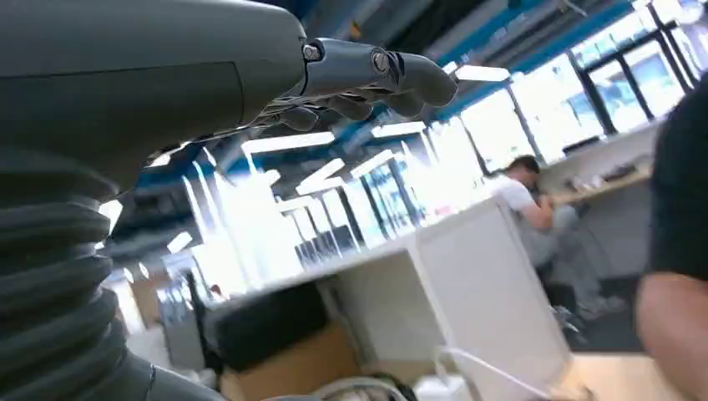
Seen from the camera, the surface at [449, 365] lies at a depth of 356 millimetres.
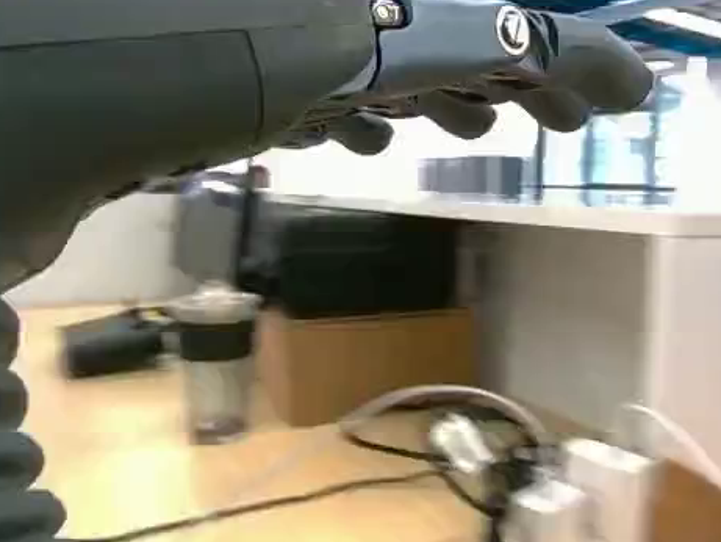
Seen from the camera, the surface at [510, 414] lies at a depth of 734 millimetres.
